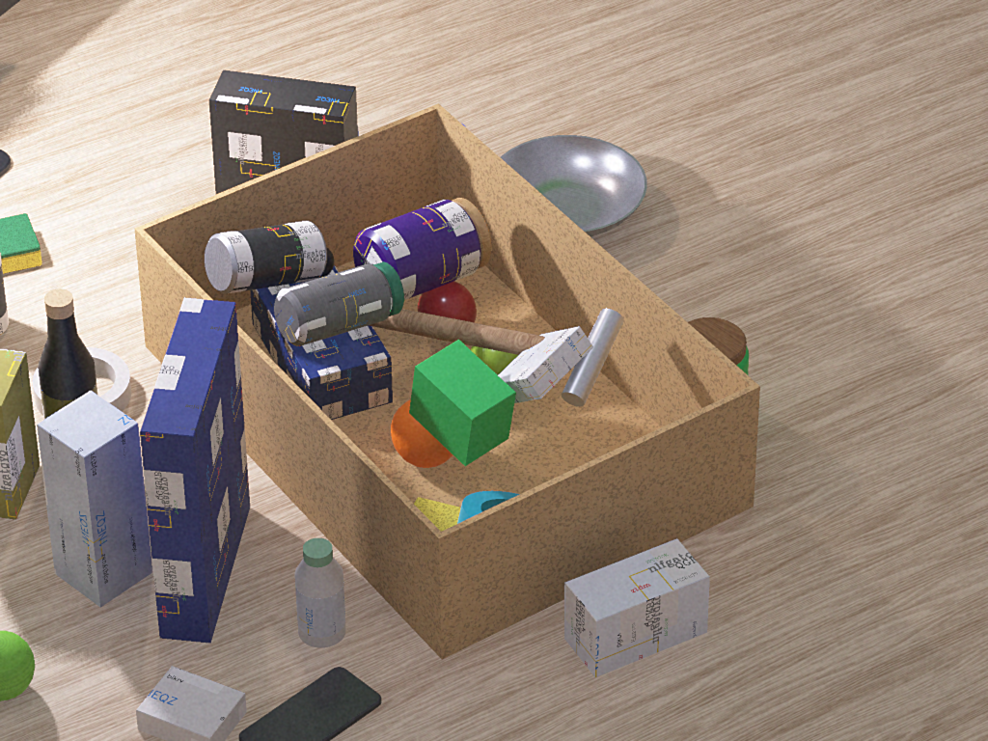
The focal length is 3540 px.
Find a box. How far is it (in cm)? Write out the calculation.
Pixel: (196, 469)
Edges: (183, 301), (207, 642)
Apparent span = sqrt((207 - 183)^2 + (642 - 301)^2) = 342 px
True span ≈ 35.0 cm
Distance from the camera = focal length * true span / apparent span = 3540 * 35.0 / 342 = 362.3 cm
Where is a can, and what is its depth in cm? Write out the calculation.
Pixel: (265, 257)
Edges: (206, 265), (325, 248)
Apparent span = sqrt((325 - 206)^2 + (265 - 248)^2) = 120 px
True span ≈ 13.3 cm
Distance from the camera = focal length * true span / apparent span = 3540 * 13.3 / 120 = 392.4 cm
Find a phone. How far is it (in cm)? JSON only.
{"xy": [316, 710], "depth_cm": 354.6}
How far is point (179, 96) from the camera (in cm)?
434.4
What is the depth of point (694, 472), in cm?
368.4
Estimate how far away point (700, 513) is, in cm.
373.1
